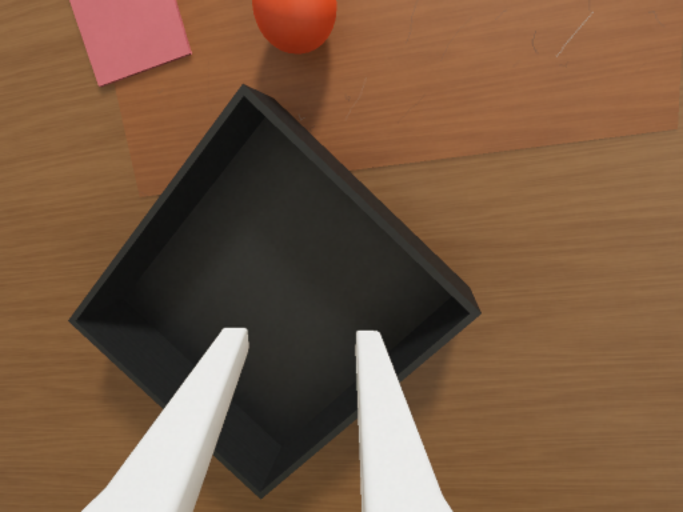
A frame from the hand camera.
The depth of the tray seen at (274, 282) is 25.9cm.
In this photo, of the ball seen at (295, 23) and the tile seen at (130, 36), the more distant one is the tile.
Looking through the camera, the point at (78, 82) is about 25.6cm away.
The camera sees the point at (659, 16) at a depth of 19.4cm.
